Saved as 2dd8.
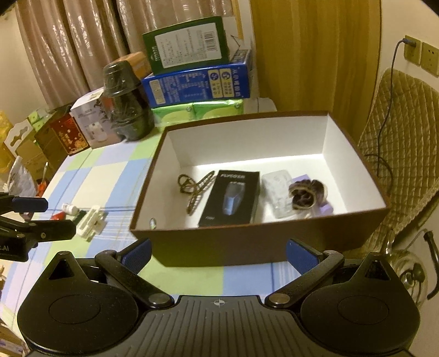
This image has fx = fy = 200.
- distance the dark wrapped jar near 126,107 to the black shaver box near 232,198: 420 millimetres.
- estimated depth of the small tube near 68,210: 430 millimetres.
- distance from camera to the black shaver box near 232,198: 336 millimetres.
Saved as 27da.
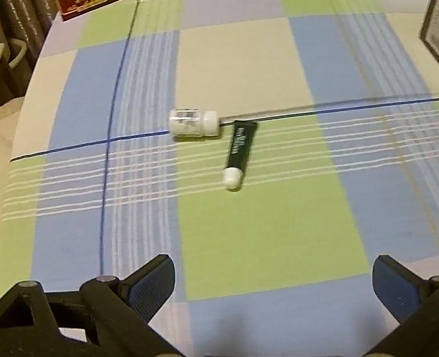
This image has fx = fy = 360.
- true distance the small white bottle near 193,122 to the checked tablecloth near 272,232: 126 millimetres.
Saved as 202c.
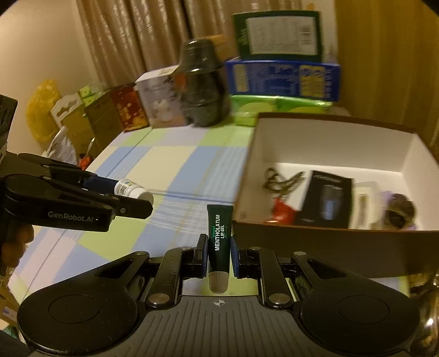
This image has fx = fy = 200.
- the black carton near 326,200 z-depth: 272 millimetres.
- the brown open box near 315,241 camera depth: 180 millimetres.
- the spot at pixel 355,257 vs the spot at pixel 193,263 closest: The spot at pixel 193,263.
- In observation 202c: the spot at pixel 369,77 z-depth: 456 millimetres.
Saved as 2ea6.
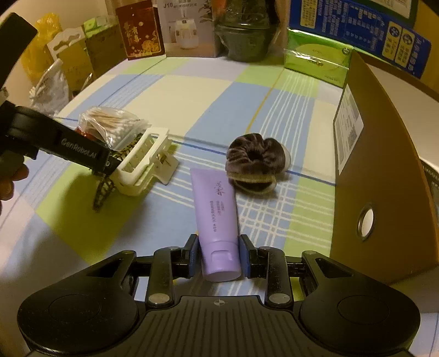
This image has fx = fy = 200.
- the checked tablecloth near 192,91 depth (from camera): 312 millimetres.
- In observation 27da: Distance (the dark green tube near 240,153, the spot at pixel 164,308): 151 millimetres.
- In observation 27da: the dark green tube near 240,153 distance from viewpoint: 325 millimetres.
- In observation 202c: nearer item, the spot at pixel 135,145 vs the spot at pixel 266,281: The spot at pixel 266,281.
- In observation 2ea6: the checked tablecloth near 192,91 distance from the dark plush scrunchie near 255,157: 201 millimetres.
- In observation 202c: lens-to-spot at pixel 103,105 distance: 1156 millimetres.
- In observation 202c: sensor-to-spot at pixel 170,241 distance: 327 millimetres.
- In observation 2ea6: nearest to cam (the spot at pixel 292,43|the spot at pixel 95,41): The spot at pixel 292,43.
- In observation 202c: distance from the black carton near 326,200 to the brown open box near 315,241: 118 millimetres.
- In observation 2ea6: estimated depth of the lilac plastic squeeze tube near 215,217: 139 millimetres.
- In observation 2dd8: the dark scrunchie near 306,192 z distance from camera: 289 millimetres.
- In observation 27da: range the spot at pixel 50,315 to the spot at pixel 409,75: 424 millimetres.
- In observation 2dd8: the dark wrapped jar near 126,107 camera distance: 515 millimetres.
